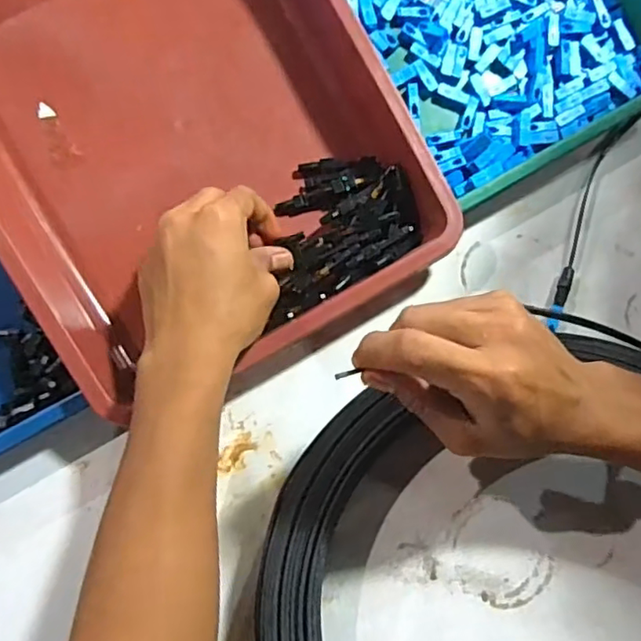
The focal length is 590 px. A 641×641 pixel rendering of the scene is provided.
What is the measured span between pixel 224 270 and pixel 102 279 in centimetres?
12.0

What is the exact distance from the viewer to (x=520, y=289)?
41.3 cm

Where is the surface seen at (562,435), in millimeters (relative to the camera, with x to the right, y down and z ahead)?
(119, 57, 272)

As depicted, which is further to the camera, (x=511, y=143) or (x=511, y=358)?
(x=511, y=143)

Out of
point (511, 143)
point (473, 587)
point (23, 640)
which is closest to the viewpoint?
point (473, 587)

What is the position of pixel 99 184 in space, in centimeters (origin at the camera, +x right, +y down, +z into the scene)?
(-14.8, -9.0, 44.0)

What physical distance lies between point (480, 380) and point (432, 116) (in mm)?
274

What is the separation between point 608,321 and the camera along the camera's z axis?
391 mm

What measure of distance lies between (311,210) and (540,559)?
0.281 meters

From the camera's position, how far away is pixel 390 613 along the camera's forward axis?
0.332 meters

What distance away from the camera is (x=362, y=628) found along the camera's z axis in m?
0.333

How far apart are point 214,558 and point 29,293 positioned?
0.195 metres

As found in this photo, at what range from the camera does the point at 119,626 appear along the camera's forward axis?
266 mm

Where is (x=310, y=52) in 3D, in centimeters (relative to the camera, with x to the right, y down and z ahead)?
(-0.3, -19.1, 45.0)

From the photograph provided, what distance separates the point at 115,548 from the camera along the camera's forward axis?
0.943 ft

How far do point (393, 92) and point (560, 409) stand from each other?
24.6 centimetres

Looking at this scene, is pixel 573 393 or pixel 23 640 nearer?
pixel 573 393

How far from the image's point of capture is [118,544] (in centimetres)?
28.8

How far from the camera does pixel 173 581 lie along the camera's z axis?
287mm

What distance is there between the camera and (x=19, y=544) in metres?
0.396

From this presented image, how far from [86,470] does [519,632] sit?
29.3cm

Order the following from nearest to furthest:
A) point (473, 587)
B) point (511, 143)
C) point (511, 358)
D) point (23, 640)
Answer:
point (511, 358) < point (473, 587) < point (23, 640) < point (511, 143)

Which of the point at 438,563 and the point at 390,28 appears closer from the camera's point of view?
the point at 438,563
